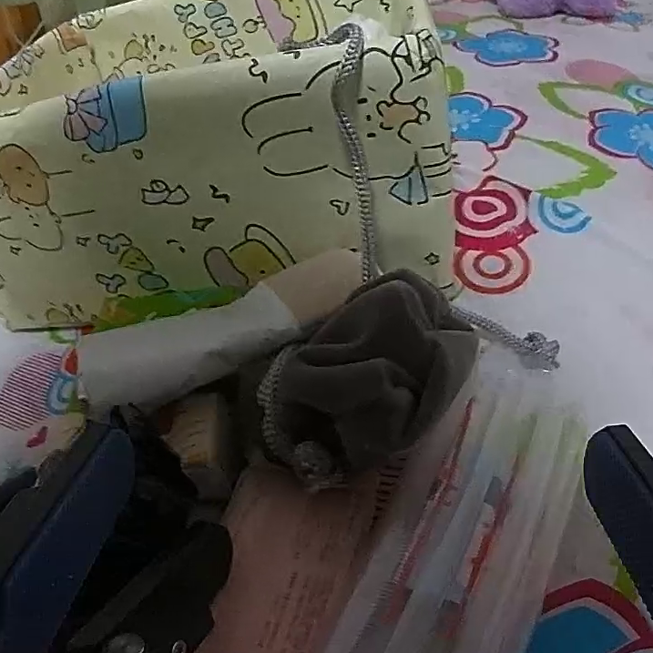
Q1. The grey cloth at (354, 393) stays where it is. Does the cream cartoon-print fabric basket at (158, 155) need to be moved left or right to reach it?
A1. right

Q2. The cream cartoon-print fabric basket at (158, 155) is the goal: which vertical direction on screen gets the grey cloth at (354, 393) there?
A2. up

